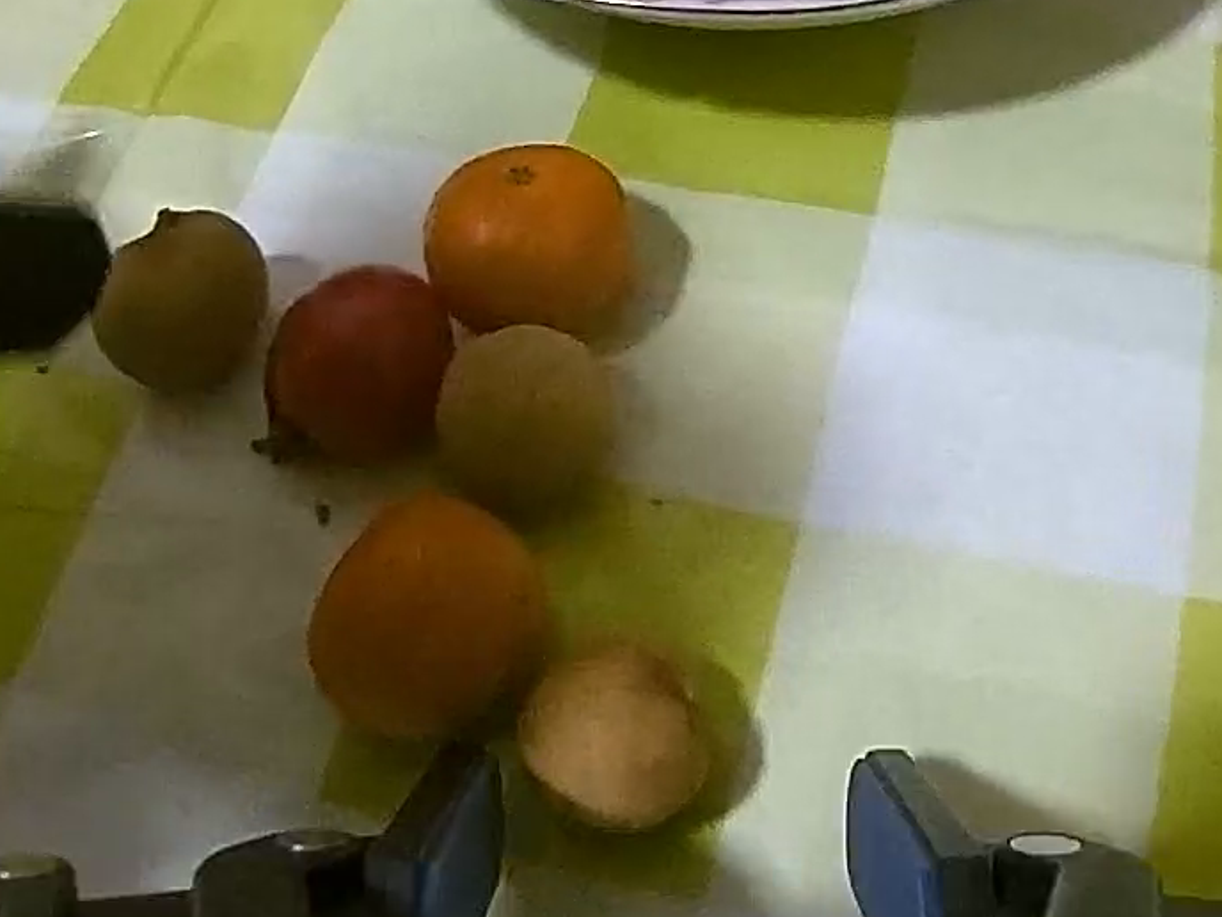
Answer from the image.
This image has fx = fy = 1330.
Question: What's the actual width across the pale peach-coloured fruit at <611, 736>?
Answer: approx. 0.024 m

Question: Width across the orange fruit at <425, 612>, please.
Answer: approx. 0.031 m

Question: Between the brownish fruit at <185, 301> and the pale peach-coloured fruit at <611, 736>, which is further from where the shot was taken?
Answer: the brownish fruit

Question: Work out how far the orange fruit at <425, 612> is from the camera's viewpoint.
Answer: approx. 0.167 m

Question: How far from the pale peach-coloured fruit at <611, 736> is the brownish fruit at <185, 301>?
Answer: approx. 0.099 m

